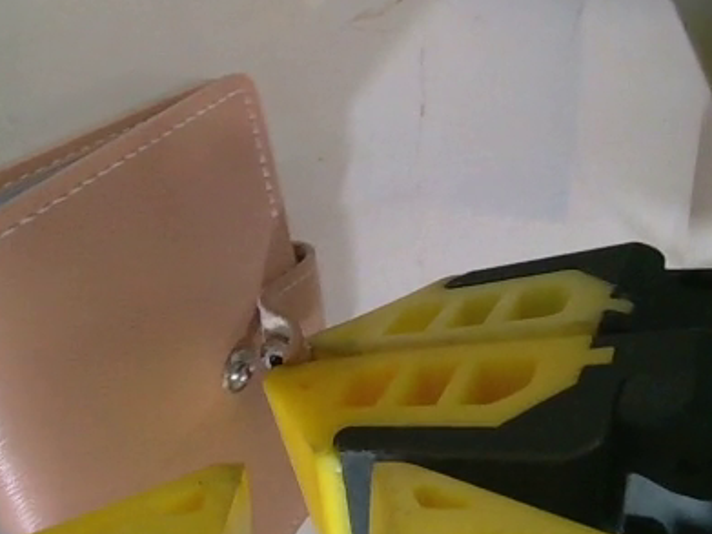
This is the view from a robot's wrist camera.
### Less than 7 centimeters between the lens and pixel (x=643, y=303)?
no

### Less than 10 centimeters between the lens and pixel (x=321, y=248)?
no

### Less than 7 centimeters between the lens and pixel (x=305, y=370)?
no

### Less than 7.5 centimeters between the lens and pixel (x=363, y=10)?
no

### Less than 10 centimeters between the lens and pixel (x=314, y=2)?
no

